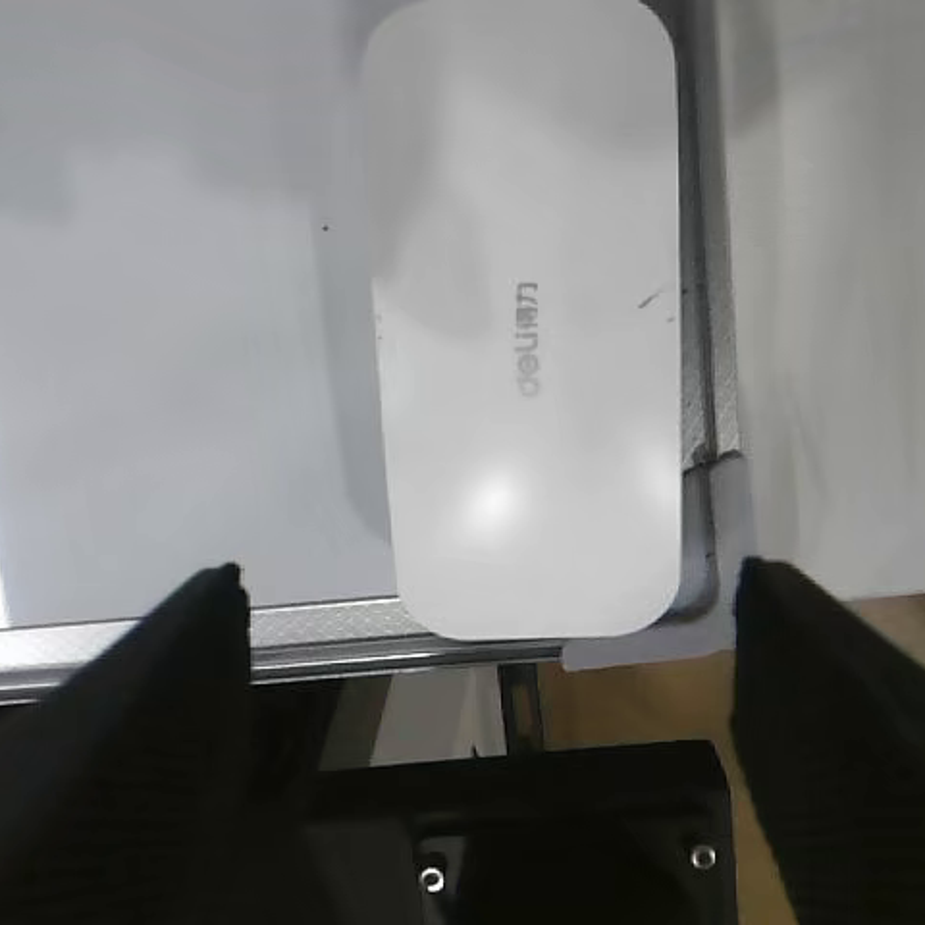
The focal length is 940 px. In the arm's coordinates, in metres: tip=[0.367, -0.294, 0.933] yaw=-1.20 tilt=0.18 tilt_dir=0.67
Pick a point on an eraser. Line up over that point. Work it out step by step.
Eraser: pixel (523, 318)
Spot straight below the gripper: (499, 448)
Offset right in the picture ≈ 0.005 m
Offset up in the picture ≈ 0.028 m
Picture right, in the arm's axes = (cos(yaw), sin(yaw)) = (cos(-1.20), sin(-1.20)) = (0.362, -0.932)
Picture up, in the arm's axes = (-sin(yaw), cos(yaw)) = (0.932, 0.362)
Move = offset right * picture right + offset up * picture up = 0.005 * (0.362, -0.932) + 0.028 * (0.932, 0.362) = (0.028, 0.005) m
New position = tip + move = (0.367, -0.294) + (0.028, 0.005) = (0.395, -0.289) m
Length of the move = sqrt(0.028^2 + 0.005^2) = 0.028 m
Already lined up (within 0.02 m)? 0.028 >= 0.02, so no
